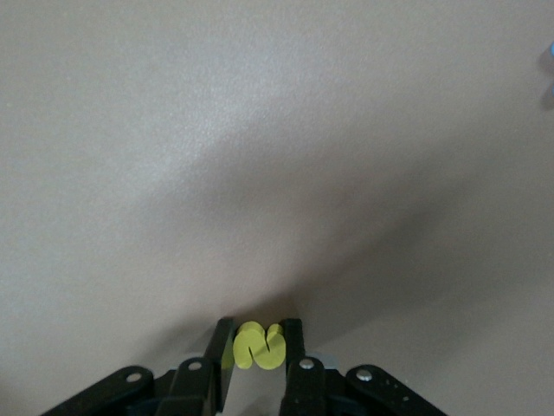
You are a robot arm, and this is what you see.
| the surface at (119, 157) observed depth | 14.5 cm |
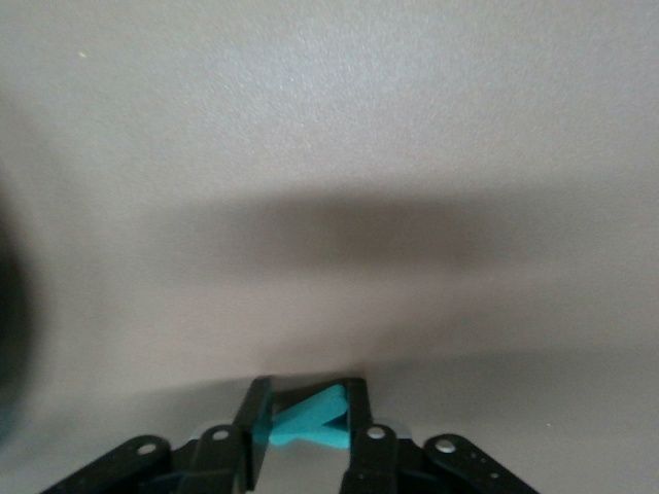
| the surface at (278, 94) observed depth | 13.2 cm |
